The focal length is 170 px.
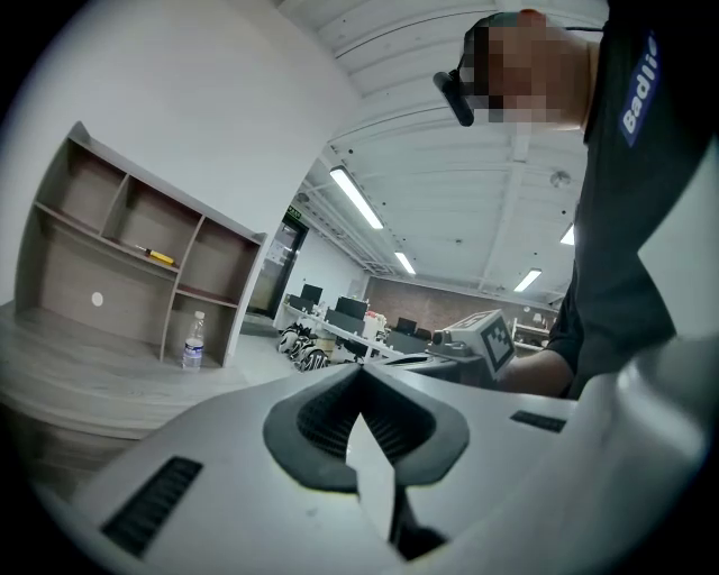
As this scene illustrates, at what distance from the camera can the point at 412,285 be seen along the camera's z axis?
500.9 cm

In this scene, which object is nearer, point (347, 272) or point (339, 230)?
point (339, 230)

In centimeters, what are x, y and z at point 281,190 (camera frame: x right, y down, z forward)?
(-39.6, -48.8, 75.7)

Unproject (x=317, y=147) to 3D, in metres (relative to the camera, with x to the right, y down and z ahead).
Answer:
(-0.255, -0.851, 0.859)

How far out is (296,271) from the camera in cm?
387.5

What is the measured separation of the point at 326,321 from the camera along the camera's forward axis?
9.714 feet

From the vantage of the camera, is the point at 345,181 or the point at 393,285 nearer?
the point at 345,181

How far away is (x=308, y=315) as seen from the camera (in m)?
3.193

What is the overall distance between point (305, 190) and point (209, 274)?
257.8 centimetres

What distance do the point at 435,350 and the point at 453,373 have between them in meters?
0.061

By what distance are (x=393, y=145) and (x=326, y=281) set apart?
3613 millimetres

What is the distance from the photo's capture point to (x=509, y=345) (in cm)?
16.8

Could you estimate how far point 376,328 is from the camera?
2526 mm

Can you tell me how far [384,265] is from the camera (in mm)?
4762

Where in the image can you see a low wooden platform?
(102, 388)

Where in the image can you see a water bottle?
(194, 343)

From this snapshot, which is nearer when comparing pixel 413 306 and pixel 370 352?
pixel 370 352

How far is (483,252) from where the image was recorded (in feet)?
9.251

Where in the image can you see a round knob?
(98,300)

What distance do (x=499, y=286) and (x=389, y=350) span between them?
12.602 feet
